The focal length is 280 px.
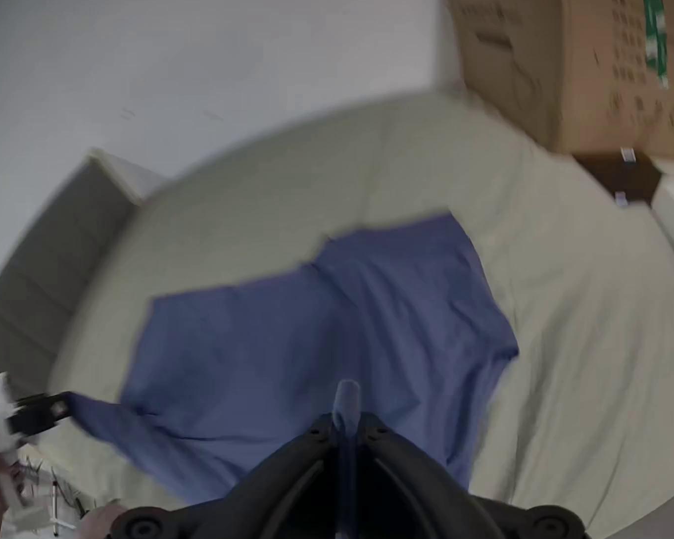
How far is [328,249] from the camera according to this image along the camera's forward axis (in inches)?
16.65

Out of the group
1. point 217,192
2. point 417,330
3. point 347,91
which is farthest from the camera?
point 347,91

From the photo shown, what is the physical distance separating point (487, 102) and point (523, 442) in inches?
32.87

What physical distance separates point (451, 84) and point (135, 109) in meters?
1.21

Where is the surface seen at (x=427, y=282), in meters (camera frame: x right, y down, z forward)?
(0.110, 0.015, 0.330)

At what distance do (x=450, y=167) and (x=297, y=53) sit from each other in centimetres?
71.3

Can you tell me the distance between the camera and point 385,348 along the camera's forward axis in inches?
11.45

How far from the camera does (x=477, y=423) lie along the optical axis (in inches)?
8.63

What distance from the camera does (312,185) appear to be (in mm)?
572

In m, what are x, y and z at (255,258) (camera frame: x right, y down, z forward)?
(-0.142, -0.021, 0.475)

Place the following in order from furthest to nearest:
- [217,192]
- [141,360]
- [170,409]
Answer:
[217,192] → [141,360] → [170,409]

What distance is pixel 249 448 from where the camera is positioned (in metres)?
0.26

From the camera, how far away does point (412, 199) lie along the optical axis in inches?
17.71

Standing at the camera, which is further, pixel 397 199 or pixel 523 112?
pixel 523 112

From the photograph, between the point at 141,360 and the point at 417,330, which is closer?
the point at 417,330

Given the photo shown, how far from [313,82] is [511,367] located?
1019mm

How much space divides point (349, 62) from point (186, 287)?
0.87 metres

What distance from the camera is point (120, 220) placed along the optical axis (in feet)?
3.37

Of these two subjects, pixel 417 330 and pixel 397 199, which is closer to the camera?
pixel 417 330

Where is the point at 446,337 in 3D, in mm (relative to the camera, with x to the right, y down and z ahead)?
(117, 72, 280)

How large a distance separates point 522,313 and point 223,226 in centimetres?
57.6

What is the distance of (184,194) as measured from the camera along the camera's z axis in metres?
0.84

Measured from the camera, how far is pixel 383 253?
1.246ft
